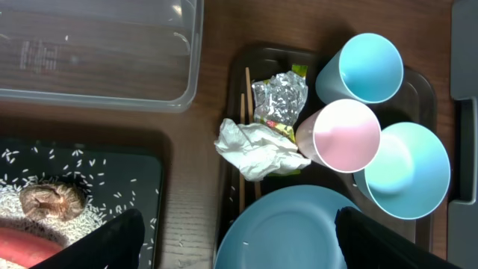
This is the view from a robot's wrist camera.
Suppose a camera move to centre the pink cup is too small. Which side of centre will the pink cup still be on, left or right? Return JSON.
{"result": "right"}
To guide a person at the camera from the carrot to the pink cup, do I say go right or left? Return JSON.
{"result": "right"}
If you cut the picture in two and binned the half with the carrot, which half, right or left, did you bin? Return JSON.
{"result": "left"}
